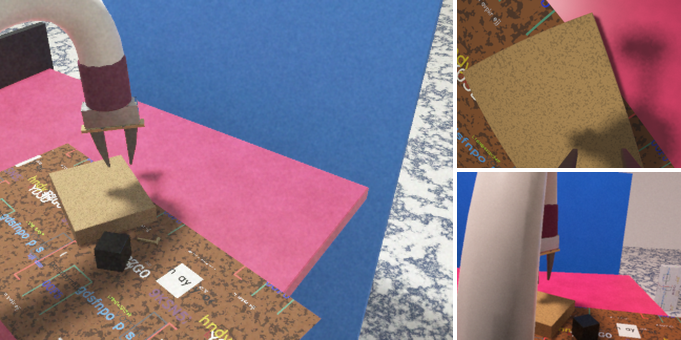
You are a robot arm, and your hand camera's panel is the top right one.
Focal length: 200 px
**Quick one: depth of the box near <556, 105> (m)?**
about 0.184 m

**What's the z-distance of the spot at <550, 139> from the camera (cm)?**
about 19.6 cm

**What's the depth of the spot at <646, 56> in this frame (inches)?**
about 7.6 in

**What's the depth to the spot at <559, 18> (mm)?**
about 191 mm

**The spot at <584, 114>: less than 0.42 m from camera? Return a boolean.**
true

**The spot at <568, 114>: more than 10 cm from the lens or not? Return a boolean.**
true

